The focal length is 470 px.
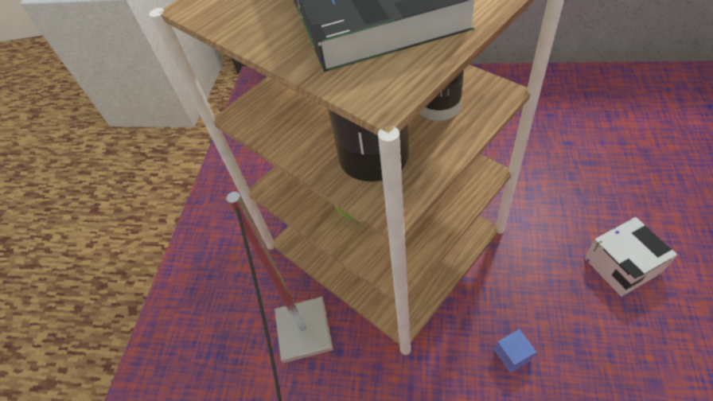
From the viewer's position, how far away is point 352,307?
2.308 ft

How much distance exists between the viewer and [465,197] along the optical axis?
0.623 meters

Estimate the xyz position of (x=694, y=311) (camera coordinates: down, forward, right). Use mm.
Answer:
(153, 649, 466)

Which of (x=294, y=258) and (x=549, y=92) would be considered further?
(x=549, y=92)

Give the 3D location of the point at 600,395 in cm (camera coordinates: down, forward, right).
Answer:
(24.8, 59.9, 31.1)

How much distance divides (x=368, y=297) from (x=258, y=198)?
220 millimetres

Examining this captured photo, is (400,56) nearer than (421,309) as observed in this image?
Yes

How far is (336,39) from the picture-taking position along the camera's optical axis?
34.9 centimetres

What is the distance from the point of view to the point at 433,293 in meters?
0.698

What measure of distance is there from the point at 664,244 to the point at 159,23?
0.689m

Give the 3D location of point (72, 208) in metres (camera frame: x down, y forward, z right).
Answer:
(0.037, 2.055, -1.241)

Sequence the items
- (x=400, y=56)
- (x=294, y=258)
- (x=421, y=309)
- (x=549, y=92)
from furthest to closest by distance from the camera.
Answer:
(x=549, y=92) > (x=294, y=258) > (x=421, y=309) > (x=400, y=56)

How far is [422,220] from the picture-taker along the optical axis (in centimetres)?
60.9

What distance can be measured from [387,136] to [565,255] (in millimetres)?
518

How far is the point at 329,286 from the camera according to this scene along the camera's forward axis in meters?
0.725

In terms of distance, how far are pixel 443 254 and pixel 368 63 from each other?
0.290m

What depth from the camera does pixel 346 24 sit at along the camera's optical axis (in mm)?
353

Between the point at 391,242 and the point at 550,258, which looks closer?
the point at 391,242

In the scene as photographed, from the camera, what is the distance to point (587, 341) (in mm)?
640

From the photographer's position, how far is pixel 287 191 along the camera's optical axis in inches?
26.13

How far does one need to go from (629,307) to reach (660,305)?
1.64 inches

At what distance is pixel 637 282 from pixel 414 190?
1.330ft

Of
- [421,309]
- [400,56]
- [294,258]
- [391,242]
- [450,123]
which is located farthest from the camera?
[294,258]
